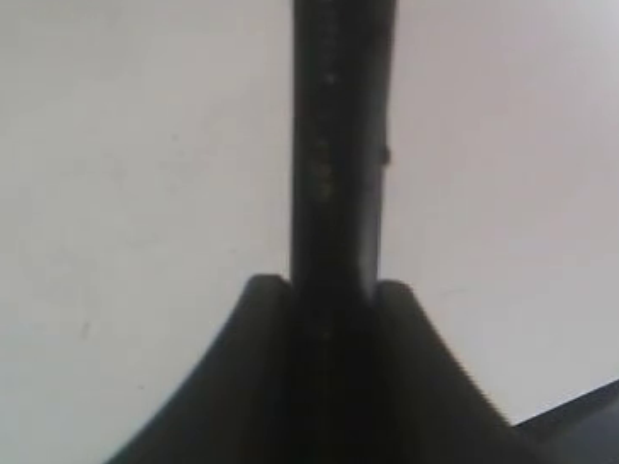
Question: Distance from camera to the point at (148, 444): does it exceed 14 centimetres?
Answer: no

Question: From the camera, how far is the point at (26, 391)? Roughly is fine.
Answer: Measured from the camera, the point at (26, 391) is 24 centimetres away.

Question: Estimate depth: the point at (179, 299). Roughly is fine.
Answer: The point at (179, 299) lies at roughly 23 centimetres from the camera.

